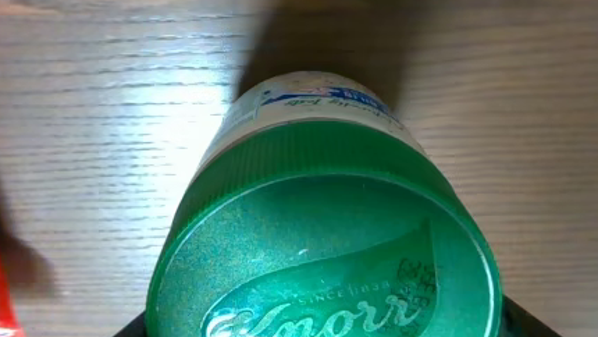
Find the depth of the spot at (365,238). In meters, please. approx. 0.075 meters
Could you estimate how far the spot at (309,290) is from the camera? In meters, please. approx. 0.077 meters
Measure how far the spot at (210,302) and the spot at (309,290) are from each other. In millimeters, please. approx. 17 millimeters
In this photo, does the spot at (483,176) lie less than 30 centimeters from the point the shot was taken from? yes
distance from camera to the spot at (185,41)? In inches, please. approx. 6.1 inches
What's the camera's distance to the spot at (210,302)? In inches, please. approx. 3.0 inches
